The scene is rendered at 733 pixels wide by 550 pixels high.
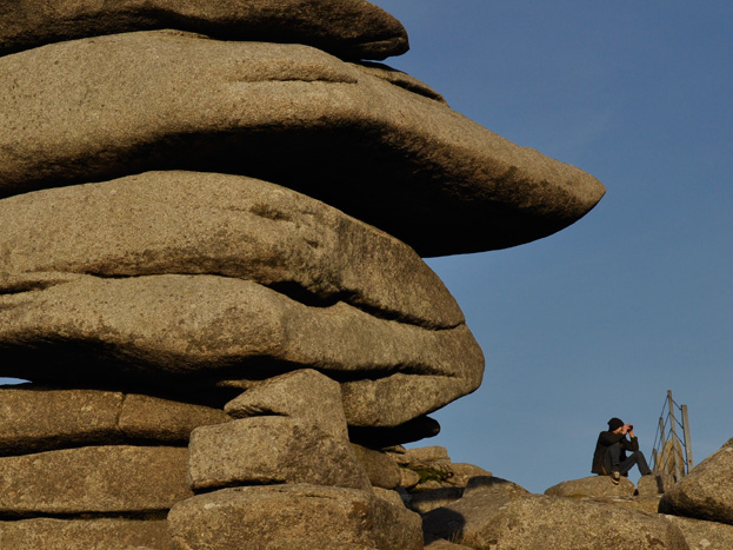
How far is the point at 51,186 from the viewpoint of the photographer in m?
14.7

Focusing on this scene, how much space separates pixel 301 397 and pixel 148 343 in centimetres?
188

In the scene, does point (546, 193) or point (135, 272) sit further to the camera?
point (546, 193)

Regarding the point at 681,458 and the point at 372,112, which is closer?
the point at 372,112

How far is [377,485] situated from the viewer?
49.5ft

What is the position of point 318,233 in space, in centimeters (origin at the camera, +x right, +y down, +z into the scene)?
(-60, -51, 1399)

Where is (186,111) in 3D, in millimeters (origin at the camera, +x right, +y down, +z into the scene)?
(-2128, -1934, 13323)

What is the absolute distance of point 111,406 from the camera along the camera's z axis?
13777 mm

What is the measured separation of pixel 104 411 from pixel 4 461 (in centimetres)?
151

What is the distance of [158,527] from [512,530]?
4.19 metres

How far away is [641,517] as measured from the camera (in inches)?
499

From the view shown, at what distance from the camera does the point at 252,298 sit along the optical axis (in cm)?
1297

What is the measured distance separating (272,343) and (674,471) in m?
16.1

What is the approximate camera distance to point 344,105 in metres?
13.2

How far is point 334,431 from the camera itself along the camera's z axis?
44.3 feet

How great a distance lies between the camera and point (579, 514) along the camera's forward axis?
12933 millimetres

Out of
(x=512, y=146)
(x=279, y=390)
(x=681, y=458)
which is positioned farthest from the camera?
(x=681, y=458)

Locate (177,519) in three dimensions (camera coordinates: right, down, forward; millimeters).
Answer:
(-1975, 2553, 11726)

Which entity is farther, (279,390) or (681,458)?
(681,458)

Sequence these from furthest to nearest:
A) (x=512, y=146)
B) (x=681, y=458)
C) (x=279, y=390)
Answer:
(x=681, y=458) > (x=512, y=146) > (x=279, y=390)

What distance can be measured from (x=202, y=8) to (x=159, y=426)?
17.6ft

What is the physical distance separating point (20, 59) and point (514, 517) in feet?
28.3

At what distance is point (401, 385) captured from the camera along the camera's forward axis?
49.8 ft
